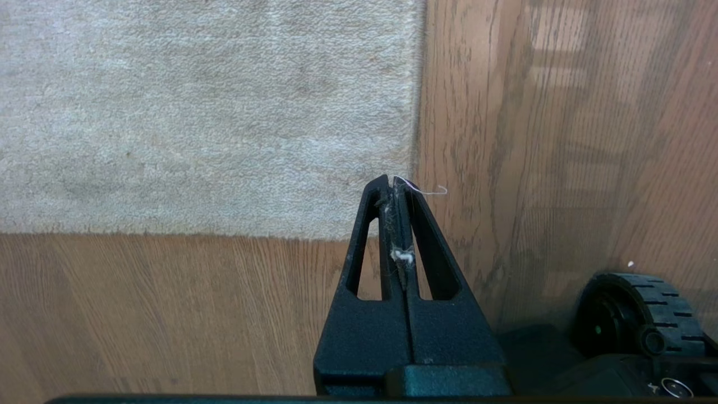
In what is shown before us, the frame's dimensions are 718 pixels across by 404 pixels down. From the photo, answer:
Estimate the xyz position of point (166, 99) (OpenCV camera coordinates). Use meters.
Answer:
(-0.219, -0.124, 0.410)

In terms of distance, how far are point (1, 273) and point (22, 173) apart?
0.20 metres

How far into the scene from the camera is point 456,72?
1.306 feet

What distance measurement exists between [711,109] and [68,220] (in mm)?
812

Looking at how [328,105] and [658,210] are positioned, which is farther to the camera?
[658,210]

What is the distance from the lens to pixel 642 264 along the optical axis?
1.614 ft

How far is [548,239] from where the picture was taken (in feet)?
1.58

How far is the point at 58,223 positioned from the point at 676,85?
2.589ft

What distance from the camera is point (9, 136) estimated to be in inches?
17.43

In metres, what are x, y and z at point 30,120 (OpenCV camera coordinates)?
(-0.394, -0.106, 0.432)

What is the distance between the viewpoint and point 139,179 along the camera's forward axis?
456mm

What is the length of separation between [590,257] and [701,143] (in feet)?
0.59

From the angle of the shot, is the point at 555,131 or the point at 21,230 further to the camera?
the point at 21,230

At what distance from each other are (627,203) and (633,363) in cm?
21.5

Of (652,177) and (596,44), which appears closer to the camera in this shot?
(596,44)

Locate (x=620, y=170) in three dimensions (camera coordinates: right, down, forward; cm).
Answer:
(31.8, -4.7, 43.7)

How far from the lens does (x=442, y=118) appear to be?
1.379 ft

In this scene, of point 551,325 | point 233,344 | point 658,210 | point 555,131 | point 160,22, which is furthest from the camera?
point 233,344

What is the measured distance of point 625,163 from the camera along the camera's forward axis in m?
0.43

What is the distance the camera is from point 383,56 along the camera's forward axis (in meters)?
0.38

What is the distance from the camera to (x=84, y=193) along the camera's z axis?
47.2 centimetres

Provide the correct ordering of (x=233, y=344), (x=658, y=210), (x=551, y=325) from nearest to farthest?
(x=658, y=210)
(x=551, y=325)
(x=233, y=344)

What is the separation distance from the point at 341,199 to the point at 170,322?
361 millimetres
